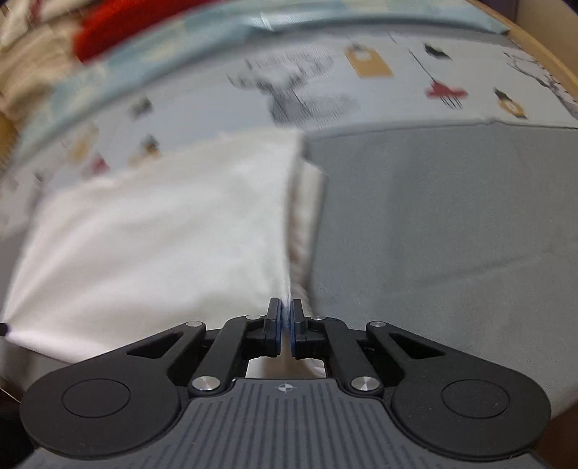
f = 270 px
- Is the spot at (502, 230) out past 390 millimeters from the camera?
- no
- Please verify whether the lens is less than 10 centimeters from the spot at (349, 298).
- no
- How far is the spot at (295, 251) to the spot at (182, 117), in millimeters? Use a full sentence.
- The vector from the spot at (295, 251) to the spot at (182, 117) has a length of 340 millimeters.
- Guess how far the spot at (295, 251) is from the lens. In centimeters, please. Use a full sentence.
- Relative to the camera, the spot at (295, 251) sits at a depth of 24.6 centimeters.
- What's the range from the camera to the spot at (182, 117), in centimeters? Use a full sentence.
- The camera sees the spot at (182, 117) at a depth of 41.3 centimeters.
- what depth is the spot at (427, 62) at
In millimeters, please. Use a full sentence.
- In camera coordinates, the spot at (427, 62) has a depth of 371 millimeters.
